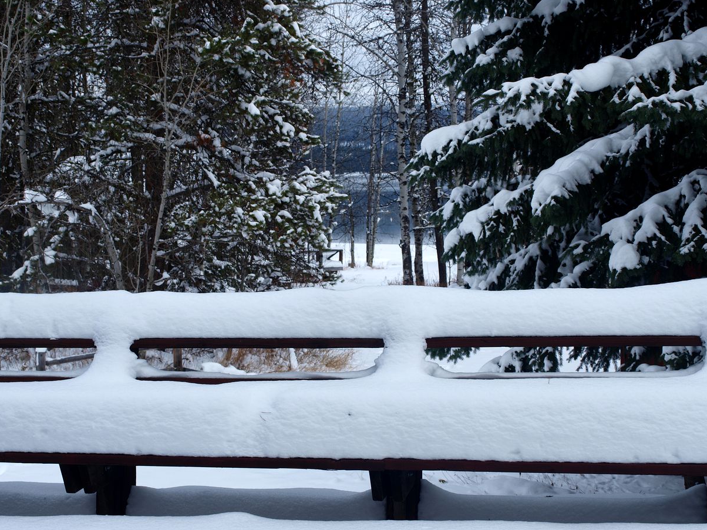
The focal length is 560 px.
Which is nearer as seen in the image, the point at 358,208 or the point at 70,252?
the point at 70,252

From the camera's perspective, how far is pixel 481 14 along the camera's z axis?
17.1 feet

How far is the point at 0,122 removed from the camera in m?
7.24

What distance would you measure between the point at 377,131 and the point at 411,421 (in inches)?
501

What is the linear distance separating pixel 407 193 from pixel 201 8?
5909 mm

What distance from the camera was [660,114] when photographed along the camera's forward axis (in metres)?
3.05

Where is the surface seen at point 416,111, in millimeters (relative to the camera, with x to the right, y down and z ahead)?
(1662, -4050, 14616)

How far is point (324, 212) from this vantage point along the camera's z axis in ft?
29.8

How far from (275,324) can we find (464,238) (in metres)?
2.29

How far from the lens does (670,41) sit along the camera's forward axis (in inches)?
137

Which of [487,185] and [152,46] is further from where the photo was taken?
[152,46]

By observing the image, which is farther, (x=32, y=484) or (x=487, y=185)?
(x=487, y=185)

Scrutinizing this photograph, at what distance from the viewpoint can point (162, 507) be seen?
237 cm

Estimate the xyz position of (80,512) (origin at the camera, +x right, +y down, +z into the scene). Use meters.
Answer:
(-1.15, 1.04, 2.36)

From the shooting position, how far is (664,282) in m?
4.11

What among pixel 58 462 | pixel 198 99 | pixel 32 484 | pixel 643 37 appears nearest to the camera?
pixel 58 462

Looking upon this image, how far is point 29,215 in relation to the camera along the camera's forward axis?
25.6 feet

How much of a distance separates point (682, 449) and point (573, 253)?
2.39 m

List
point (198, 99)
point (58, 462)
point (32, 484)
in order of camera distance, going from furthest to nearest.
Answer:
point (198, 99)
point (32, 484)
point (58, 462)

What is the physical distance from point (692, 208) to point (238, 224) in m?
5.69

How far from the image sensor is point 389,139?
765 inches

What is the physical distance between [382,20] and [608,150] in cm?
1034

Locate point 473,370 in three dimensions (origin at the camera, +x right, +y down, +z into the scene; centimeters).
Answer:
(193, 169, 895)
